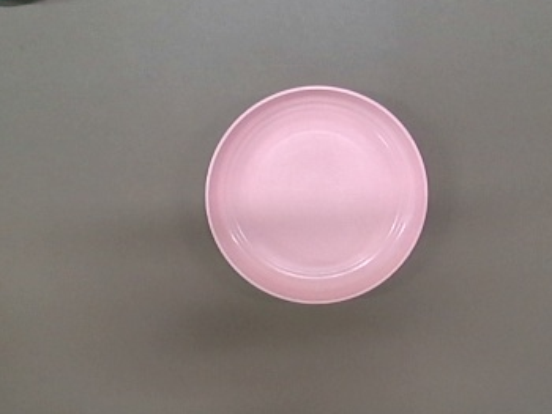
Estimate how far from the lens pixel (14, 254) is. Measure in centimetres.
58.8 cm
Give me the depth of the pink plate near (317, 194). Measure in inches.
22.3 in
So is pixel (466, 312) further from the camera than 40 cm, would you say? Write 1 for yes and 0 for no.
1
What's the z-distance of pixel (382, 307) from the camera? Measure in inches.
23.2 in
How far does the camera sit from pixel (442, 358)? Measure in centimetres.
59.8 cm
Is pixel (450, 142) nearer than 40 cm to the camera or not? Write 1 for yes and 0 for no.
0
